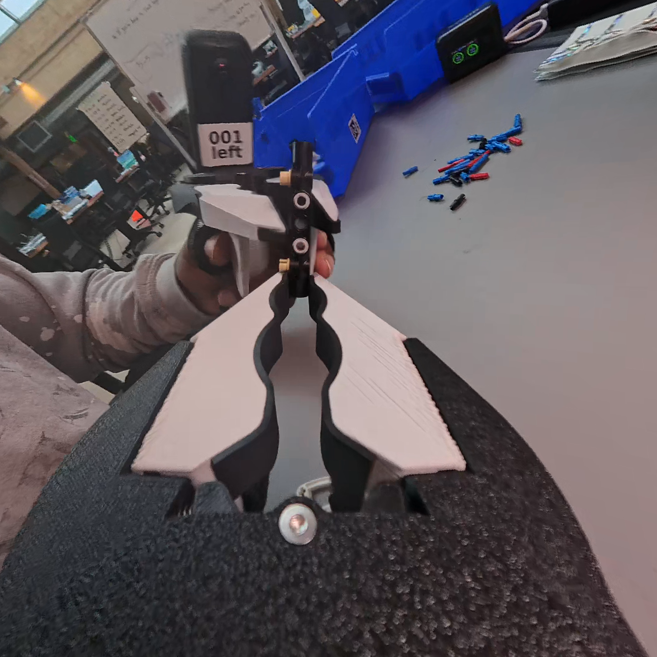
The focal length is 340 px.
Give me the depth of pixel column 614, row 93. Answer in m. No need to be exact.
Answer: 0.28
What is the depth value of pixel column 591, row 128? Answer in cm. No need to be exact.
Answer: 27
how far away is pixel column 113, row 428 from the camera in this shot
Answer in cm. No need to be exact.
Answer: 7
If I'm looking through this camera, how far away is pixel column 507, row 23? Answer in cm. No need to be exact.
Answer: 50
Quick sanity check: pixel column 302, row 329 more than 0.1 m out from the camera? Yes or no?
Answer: yes
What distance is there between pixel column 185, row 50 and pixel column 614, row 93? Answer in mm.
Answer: 331
